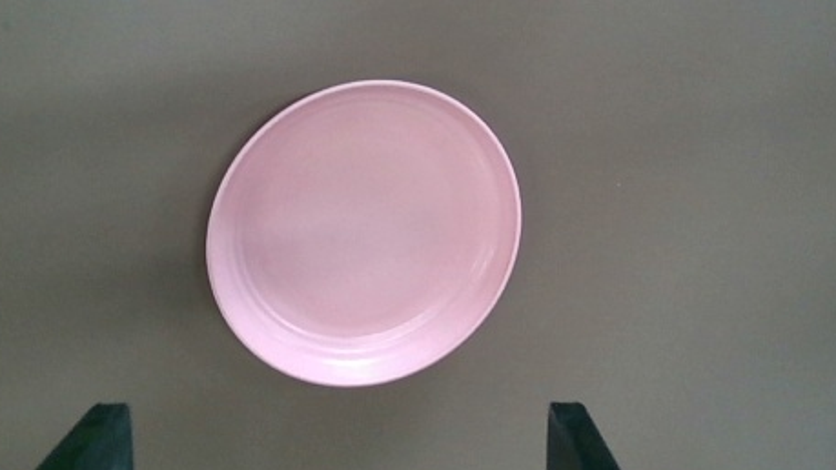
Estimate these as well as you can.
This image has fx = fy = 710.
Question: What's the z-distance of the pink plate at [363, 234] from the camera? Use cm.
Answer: 45.3 cm

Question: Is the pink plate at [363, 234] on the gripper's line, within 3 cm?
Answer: yes

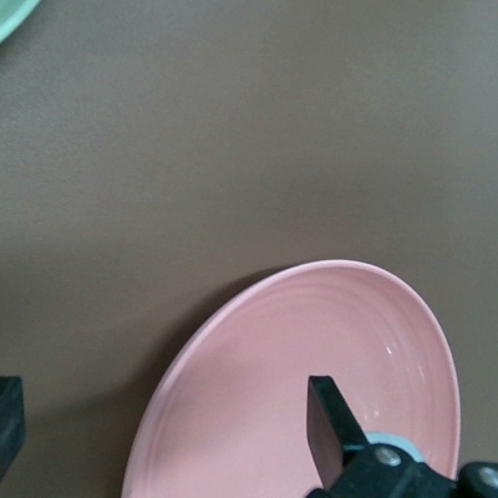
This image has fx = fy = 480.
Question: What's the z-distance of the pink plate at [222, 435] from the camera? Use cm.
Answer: 22.2 cm

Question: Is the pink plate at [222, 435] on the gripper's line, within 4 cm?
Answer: no

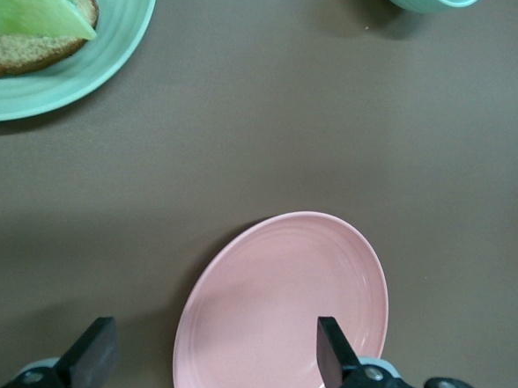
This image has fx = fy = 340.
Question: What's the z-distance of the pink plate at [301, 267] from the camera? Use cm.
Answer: 28.7 cm

